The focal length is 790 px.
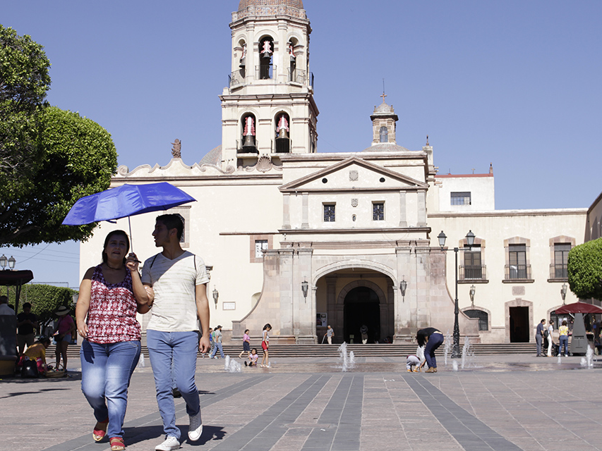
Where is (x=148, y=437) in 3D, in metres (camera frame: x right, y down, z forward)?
(-1.44, 2.01, 7.48)

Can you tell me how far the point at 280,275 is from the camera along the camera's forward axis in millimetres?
38500

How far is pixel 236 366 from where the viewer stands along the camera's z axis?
22.3 m

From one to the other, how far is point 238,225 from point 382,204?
884cm

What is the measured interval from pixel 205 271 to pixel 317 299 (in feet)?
115

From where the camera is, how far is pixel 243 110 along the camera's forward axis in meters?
48.5

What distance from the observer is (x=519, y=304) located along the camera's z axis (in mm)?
44631

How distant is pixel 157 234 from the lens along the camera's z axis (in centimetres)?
711

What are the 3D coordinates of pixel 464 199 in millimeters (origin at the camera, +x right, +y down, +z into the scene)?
(12970, -2097, 62725)

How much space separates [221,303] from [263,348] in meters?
18.2

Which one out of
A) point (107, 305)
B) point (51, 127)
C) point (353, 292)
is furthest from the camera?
point (353, 292)

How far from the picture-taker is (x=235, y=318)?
42.7m

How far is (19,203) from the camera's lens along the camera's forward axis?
59.7 ft

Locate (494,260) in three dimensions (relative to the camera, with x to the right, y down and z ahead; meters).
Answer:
(11.06, 2.00, 45.29)

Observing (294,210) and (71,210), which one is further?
(294,210)

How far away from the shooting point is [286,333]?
38.0 metres

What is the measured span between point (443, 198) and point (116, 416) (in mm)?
57324

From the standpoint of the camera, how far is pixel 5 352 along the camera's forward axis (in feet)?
59.2

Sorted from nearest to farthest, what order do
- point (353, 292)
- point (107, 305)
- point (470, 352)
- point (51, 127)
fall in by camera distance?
1. point (107, 305)
2. point (51, 127)
3. point (470, 352)
4. point (353, 292)

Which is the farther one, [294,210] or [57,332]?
[294,210]

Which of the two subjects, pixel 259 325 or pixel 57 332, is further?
pixel 259 325

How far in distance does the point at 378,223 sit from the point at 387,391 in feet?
83.9

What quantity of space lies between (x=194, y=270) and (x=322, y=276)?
107 feet
